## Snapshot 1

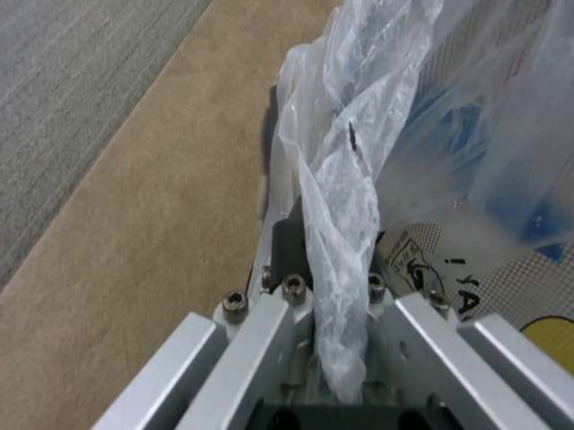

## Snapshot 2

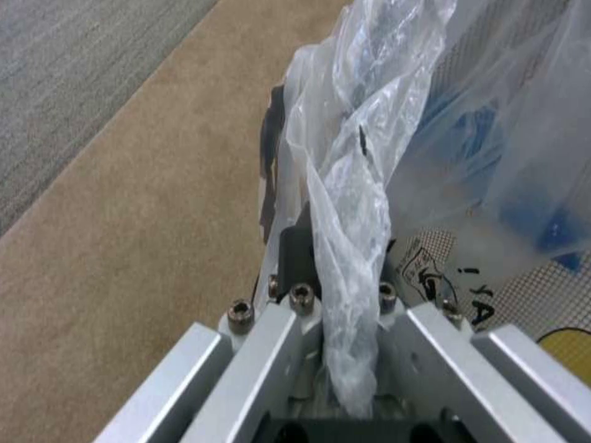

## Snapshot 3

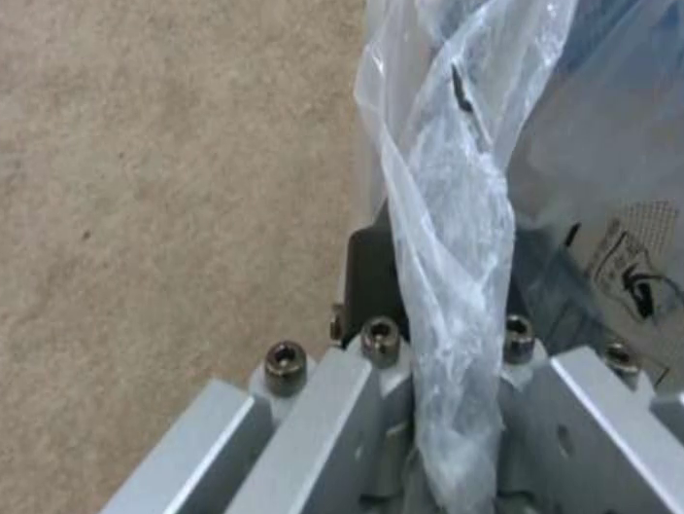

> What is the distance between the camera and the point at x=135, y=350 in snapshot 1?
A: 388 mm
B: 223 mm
A
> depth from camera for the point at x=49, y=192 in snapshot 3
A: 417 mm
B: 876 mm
A
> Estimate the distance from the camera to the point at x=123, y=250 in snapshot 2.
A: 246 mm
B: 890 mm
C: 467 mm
C
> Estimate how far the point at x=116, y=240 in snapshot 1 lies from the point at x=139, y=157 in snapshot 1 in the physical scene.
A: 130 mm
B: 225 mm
A
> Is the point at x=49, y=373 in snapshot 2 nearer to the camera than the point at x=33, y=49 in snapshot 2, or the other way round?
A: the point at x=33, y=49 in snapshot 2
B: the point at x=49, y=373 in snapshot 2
B
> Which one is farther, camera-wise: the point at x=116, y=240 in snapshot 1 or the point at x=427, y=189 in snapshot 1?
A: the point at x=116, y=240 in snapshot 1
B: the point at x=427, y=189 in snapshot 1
A
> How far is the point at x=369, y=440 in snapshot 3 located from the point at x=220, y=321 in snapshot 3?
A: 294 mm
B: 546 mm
A
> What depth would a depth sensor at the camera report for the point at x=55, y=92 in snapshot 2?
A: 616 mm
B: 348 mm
A
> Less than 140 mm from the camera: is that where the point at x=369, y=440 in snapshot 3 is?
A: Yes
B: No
A
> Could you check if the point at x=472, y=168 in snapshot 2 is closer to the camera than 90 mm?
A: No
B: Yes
A
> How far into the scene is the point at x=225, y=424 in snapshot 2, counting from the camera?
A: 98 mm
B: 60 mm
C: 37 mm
B
